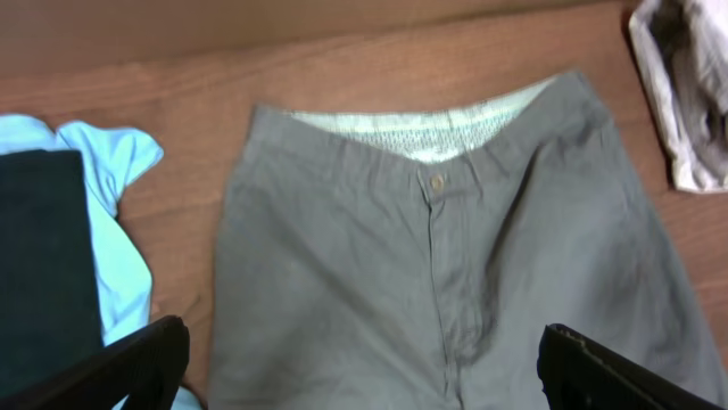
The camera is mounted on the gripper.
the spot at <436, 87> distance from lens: 44 cm
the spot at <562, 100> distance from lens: 46 cm
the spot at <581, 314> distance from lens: 42 cm
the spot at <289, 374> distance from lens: 37 cm
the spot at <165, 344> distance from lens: 8 cm
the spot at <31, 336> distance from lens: 32 cm
